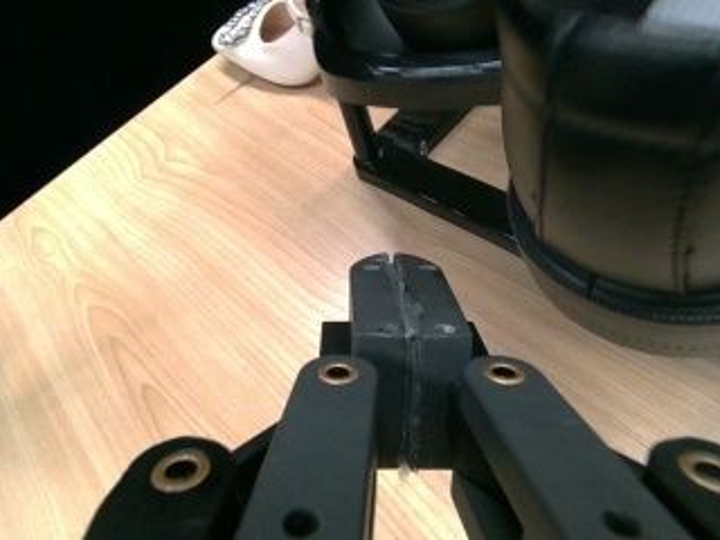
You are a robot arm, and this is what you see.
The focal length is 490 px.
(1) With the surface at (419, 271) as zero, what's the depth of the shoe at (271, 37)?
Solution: Roughly 30 centimetres
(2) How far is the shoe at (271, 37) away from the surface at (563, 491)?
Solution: Roughly 43 centimetres
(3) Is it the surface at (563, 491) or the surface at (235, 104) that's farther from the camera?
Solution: The surface at (235, 104)
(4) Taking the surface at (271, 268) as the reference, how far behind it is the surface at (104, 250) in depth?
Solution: Roughly 5 centimetres
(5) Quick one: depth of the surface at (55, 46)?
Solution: Roughly 54 centimetres
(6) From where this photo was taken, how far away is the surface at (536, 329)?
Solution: Roughly 25 centimetres
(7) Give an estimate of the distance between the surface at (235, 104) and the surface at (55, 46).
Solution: Roughly 28 centimetres
